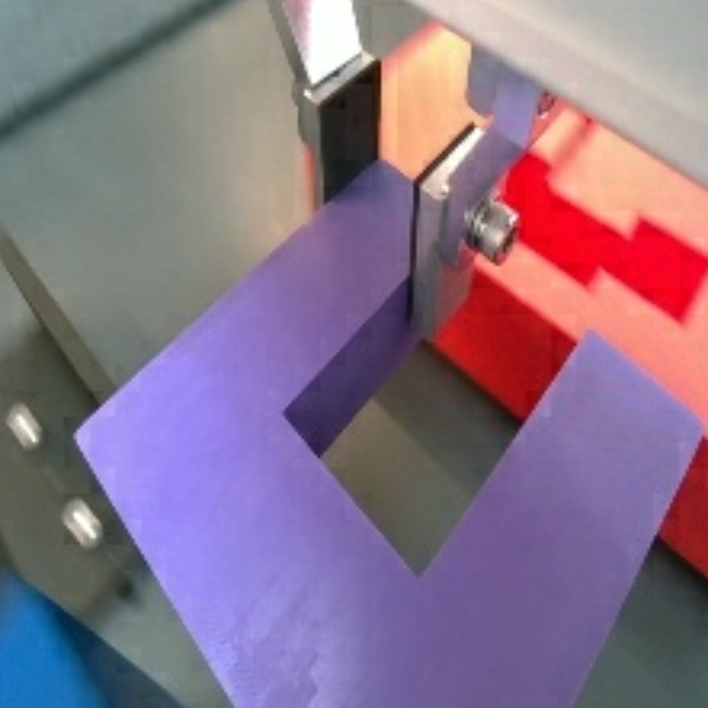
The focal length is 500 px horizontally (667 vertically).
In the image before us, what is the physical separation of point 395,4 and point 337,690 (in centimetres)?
41.2

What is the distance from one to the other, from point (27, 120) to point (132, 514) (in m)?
0.334

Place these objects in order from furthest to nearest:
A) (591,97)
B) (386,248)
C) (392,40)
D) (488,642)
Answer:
(392,40)
(386,248)
(488,642)
(591,97)

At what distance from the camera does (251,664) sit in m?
0.092

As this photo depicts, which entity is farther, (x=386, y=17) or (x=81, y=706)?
(x=386, y=17)

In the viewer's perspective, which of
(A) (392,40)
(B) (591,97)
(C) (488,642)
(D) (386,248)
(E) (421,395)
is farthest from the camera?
(A) (392,40)

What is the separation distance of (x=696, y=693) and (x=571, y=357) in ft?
0.397

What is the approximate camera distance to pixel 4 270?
280 millimetres

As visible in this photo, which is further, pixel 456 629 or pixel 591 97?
pixel 456 629

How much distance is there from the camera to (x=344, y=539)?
103mm

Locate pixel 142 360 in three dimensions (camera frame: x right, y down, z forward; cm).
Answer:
(-10.4, 0.2, 24.7)

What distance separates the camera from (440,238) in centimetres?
12.1

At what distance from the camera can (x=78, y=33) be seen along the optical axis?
36.0 cm

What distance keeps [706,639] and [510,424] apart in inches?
3.62

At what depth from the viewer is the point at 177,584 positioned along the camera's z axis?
0.324ft

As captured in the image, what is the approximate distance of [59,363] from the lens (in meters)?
0.239

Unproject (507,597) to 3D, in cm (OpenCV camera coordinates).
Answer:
(3.0, 3.6, 9.7)

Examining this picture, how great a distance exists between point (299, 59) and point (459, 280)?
0.062 metres

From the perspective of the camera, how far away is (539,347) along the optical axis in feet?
0.628

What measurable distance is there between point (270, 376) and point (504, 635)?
0.067 meters

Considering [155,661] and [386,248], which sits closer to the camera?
[386,248]

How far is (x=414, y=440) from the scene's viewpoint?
222 mm

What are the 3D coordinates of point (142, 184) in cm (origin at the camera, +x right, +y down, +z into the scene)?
(-13.0, -7.9, 31.1)
